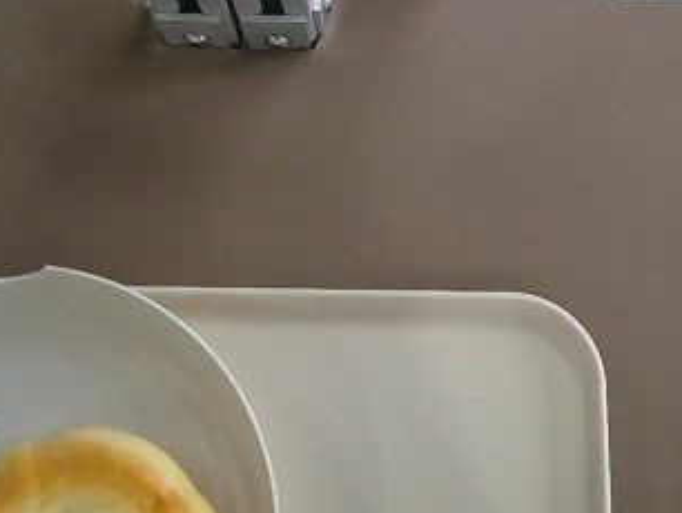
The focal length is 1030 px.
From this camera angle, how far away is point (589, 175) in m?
0.401

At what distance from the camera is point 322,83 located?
0.419m

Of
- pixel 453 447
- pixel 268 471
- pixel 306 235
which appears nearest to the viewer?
pixel 268 471

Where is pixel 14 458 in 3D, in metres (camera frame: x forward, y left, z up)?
(0.355, 0.109, -0.067)

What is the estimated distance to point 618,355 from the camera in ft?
1.247

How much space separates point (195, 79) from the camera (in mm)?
424

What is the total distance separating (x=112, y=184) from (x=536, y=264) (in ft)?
0.555

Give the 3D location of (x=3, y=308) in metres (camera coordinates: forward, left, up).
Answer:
(0.388, 0.123, -0.019)

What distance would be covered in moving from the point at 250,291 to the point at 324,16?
117mm

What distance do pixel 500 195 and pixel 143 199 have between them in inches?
5.52

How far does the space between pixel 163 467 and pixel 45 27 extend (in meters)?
0.195

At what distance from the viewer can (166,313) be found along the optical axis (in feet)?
1.207

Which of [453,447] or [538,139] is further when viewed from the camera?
[538,139]

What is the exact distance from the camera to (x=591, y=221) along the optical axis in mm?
395

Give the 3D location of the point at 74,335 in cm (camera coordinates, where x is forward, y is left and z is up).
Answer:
(38.8, 9.7, -2.9)

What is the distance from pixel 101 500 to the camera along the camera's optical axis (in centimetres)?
34.8

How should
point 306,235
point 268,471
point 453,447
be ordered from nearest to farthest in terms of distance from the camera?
point 268,471
point 453,447
point 306,235

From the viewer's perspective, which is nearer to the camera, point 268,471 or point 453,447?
point 268,471

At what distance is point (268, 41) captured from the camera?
41.7cm

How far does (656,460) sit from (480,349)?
0.075 m

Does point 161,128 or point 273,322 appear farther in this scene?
point 161,128

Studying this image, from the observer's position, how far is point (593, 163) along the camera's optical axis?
0.402 meters

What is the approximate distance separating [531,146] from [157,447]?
182 millimetres
